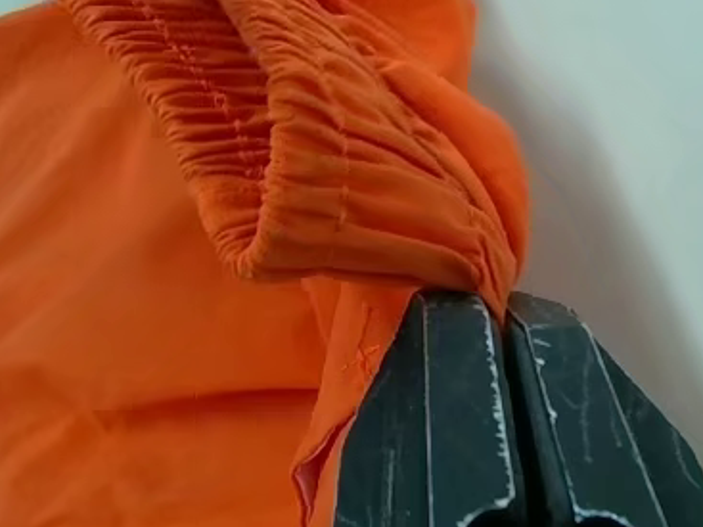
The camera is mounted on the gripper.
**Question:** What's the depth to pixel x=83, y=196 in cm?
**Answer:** 22.4 cm

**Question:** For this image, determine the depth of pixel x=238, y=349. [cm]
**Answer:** 16.0 cm

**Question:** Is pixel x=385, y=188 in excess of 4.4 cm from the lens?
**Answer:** yes

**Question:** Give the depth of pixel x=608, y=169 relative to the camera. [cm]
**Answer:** 14.3 cm

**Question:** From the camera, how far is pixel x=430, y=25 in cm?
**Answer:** 13.6 cm

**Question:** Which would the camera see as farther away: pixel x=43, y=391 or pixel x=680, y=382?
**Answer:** pixel x=43, y=391

